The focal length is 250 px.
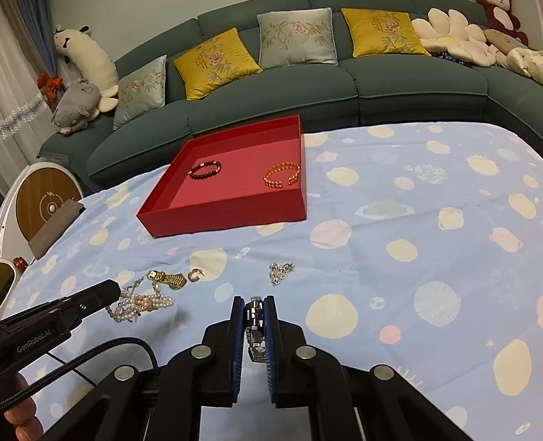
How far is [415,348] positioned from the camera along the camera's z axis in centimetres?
16.5

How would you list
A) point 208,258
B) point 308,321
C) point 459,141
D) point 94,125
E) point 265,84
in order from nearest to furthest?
point 308,321, point 208,258, point 459,141, point 265,84, point 94,125

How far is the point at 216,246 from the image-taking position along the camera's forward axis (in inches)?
12.31

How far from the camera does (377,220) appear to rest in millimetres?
279

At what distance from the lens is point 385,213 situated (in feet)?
0.933

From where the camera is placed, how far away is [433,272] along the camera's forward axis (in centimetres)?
21.0

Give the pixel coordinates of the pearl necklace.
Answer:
(143, 302)

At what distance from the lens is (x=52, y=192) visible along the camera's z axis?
3.057 feet

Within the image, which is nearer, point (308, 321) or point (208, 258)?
point (308, 321)

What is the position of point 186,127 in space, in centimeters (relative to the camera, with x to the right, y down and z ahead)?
(-36.1, -40.9, 99.5)

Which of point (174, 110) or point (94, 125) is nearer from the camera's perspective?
point (174, 110)

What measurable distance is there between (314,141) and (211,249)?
28.3 cm

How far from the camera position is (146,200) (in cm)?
35.8

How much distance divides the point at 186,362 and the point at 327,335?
0.162 m

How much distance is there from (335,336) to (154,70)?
5.321ft

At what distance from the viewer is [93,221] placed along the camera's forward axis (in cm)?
48.1

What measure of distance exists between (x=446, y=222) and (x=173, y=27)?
1.885 meters

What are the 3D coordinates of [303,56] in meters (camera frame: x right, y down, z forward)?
(0.175, -0.840, 1.087)
